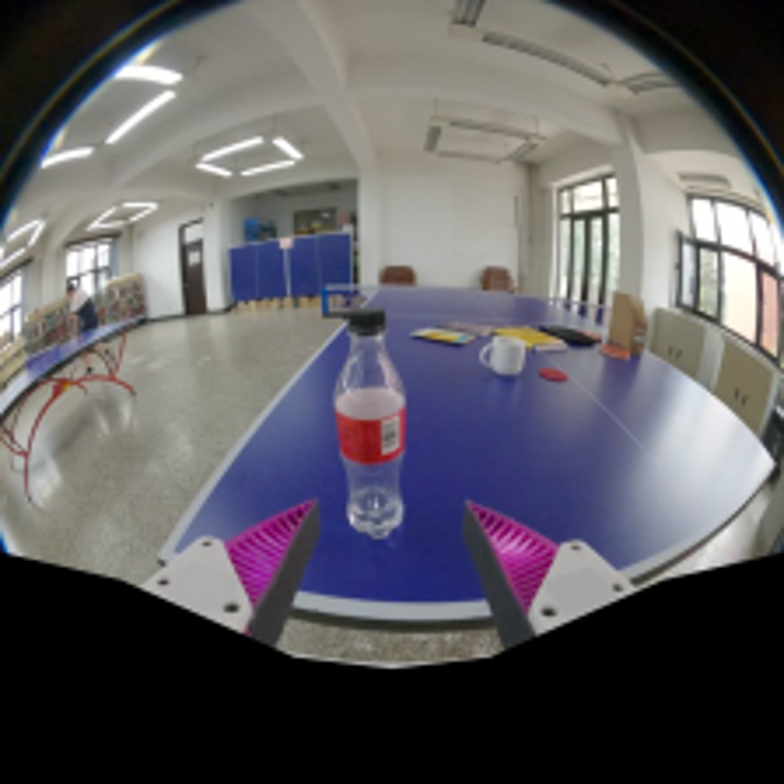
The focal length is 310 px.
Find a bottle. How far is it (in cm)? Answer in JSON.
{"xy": [369, 390], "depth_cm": 24.6}
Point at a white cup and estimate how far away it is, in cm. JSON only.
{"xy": [509, 355], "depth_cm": 73.3}
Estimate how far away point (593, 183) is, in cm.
350.7
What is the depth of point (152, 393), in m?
2.453
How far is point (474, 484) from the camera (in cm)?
39.4
